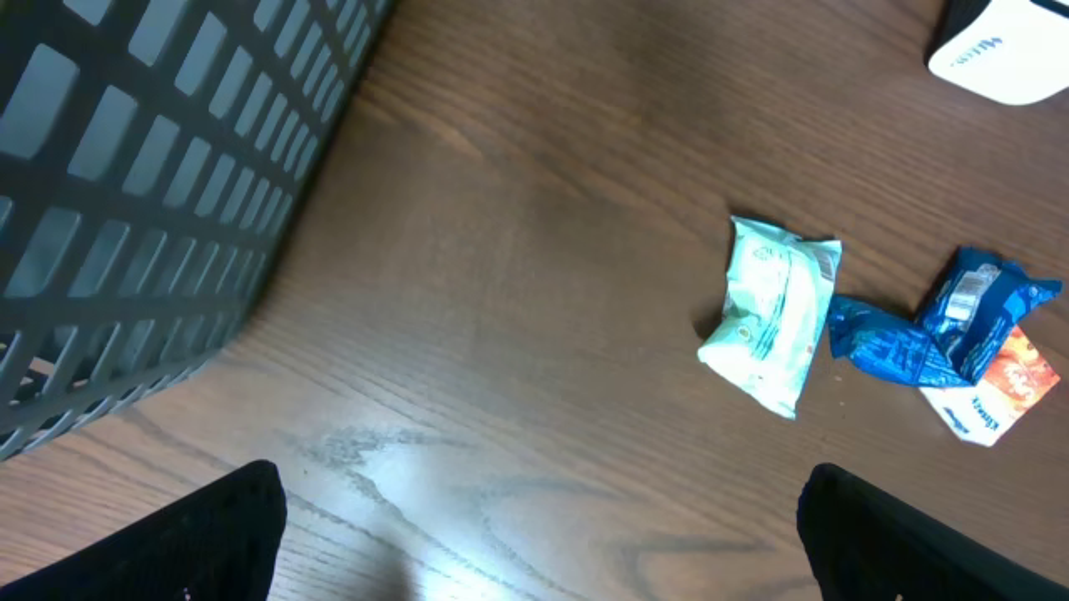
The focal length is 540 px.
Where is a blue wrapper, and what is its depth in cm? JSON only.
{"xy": [989, 294], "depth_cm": 35.6}
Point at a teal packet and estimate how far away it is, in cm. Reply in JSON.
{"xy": [759, 349], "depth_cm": 34.4}
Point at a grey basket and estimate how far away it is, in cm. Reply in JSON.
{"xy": [172, 97], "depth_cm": 17.6}
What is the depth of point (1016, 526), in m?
0.398
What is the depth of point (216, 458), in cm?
34.7
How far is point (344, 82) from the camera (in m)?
0.328
